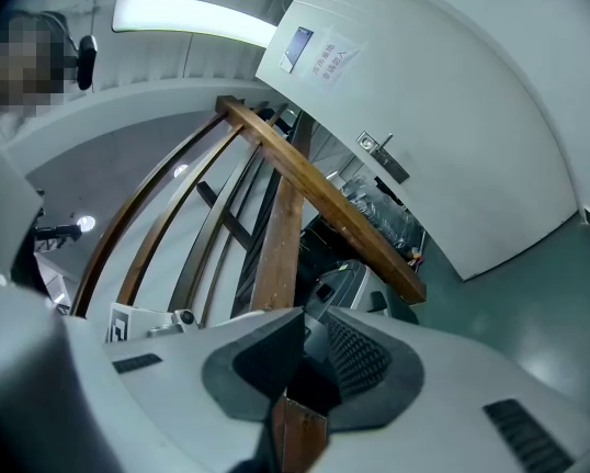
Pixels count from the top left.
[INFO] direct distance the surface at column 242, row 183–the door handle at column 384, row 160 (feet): 7.9
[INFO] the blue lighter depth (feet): not in this picture
